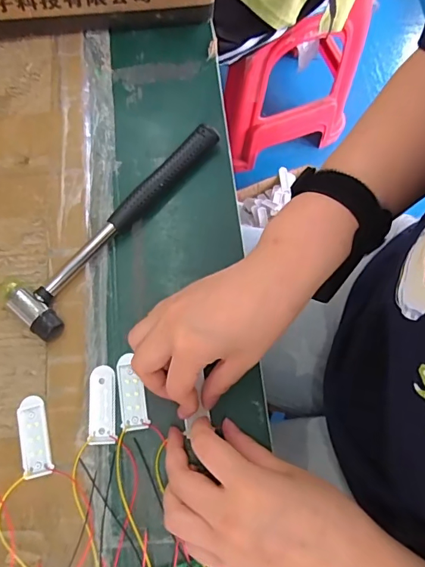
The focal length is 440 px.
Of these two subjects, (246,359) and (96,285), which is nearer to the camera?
(246,359)

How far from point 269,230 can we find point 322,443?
0.271 metres

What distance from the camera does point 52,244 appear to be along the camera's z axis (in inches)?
14.78

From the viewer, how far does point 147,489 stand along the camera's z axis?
0.326m

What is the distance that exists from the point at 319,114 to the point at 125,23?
0.827 m

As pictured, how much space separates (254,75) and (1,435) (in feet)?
2.925

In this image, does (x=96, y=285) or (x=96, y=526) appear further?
(x=96, y=285)

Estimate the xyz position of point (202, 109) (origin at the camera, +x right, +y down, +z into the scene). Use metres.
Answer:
(-0.010, -0.169, 0.429)

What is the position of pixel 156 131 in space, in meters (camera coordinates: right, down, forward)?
(-0.054, -0.146, 0.420)

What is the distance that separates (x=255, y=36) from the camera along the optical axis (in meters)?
0.759

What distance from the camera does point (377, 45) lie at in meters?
1.408

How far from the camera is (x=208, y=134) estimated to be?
40.2cm

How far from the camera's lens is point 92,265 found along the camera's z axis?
14.73 inches

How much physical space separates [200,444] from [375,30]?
59.33 inches

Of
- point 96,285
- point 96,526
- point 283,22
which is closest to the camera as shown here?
point 96,526

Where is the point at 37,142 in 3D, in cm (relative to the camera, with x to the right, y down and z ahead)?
(-16.5, -13.2, 40.1)

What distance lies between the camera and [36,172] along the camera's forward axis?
15.50 inches

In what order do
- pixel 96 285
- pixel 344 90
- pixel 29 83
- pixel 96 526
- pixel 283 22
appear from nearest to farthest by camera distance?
pixel 96 526 → pixel 96 285 → pixel 29 83 → pixel 283 22 → pixel 344 90

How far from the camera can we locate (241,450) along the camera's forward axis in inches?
12.28

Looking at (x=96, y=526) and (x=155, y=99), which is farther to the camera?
(x=155, y=99)

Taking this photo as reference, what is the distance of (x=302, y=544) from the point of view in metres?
0.261

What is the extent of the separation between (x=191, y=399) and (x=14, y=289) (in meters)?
0.167

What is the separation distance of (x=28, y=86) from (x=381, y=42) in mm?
1334
